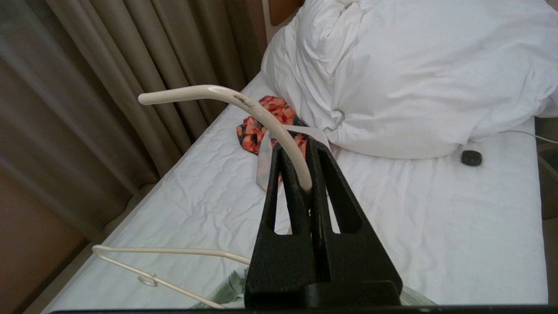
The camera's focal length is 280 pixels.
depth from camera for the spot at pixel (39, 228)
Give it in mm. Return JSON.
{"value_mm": 1434}

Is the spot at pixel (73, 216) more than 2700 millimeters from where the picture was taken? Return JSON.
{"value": false}

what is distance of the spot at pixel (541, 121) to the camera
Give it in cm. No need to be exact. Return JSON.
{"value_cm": 105}

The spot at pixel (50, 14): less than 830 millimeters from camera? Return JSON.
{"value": false}

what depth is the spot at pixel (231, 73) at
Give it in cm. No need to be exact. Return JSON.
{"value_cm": 205}

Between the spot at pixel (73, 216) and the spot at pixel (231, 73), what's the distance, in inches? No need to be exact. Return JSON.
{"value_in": 53}

